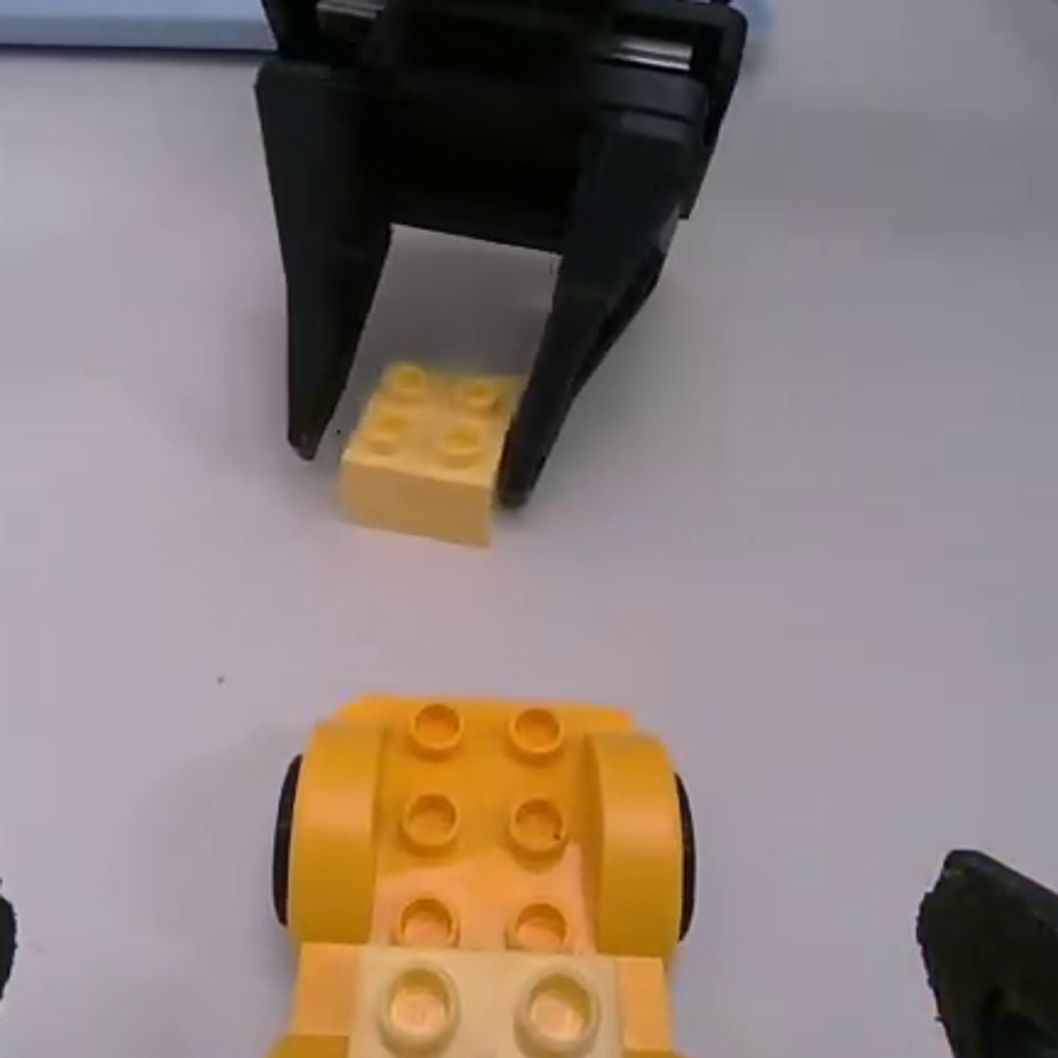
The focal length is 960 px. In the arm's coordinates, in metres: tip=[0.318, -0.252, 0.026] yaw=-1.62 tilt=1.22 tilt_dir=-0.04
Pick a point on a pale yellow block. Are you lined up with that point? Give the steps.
Pale yellow block: at (489, 1049)
Where the gripper would land if lowered vertically: (469, 994)
Error right in the image: about 0.002 m
Error up in the image: about -0.006 m
Image right, in the arm's axes = (cos(yaw), sin(yaw)) = (cos(-1.62), sin(-1.62)) = (-0.049, -0.999)
Image up, in the arm's axes = (-sin(yaw), cos(yaw)) = (0.999, -0.049)
Move = error right * image right + error up * image up = 0.002 * (-0.049, -0.999) + (-0.006) * (0.999, -0.049) = (-0.006, -0.002) m
New position = tip + move = (0.318, -0.252) + (-0.006, -0.002) = (0.312, -0.254) m
Length of the move = sqrt((-0.006)^2 + (-0.002)^2) = 0.006 m
Lined up (within 0.02 m)? 0.006 < 0.02, so yes
